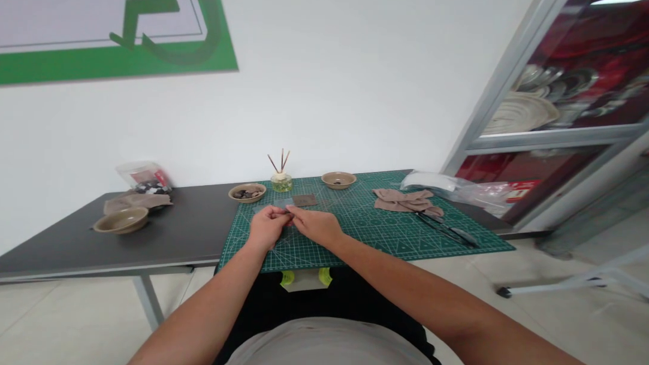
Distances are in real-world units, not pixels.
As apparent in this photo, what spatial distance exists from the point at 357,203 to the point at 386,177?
23.4 cm

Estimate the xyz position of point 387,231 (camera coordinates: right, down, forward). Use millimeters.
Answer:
(144, 151, 448)

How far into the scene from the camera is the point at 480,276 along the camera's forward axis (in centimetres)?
109.9

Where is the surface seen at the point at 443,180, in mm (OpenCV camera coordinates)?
(351, -6, 622)

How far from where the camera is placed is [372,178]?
719 millimetres

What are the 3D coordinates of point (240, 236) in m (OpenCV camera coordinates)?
(-0.200, 0.173, 0.412)

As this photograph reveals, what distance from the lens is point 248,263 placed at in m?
0.298

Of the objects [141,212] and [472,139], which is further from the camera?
[472,139]

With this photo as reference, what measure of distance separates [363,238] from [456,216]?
0.257m

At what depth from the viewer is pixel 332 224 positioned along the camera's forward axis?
0.376 metres

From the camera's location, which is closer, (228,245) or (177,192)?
(228,245)

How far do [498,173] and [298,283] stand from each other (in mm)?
1814

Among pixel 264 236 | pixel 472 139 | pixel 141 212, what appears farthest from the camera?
pixel 472 139

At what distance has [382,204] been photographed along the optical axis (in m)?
0.540

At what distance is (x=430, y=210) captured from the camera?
508 millimetres

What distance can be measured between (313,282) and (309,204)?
749mm

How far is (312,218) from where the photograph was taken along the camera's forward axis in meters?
0.369

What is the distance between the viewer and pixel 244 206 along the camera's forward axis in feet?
1.724

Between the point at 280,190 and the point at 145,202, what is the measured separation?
0.410 metres

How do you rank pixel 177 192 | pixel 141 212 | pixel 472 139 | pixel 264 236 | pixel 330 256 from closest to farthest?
pixel 264 236
pixel 330 256
pixel 141 212
pixel 177 192
pixel 472 139

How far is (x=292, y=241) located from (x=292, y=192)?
0.808ft

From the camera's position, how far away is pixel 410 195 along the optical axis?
1.841 feet
